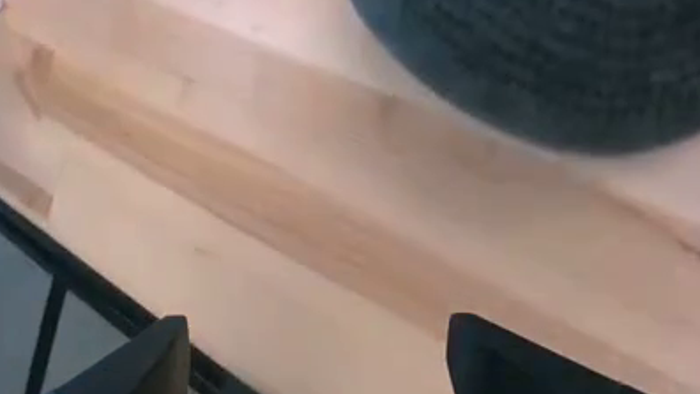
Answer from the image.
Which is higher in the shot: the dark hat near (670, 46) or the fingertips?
the dark hat near (670, 46)
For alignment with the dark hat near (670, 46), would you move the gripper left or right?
right
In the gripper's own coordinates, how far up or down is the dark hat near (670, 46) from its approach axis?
53 millimetres up
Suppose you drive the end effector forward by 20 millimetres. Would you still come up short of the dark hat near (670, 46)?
yep
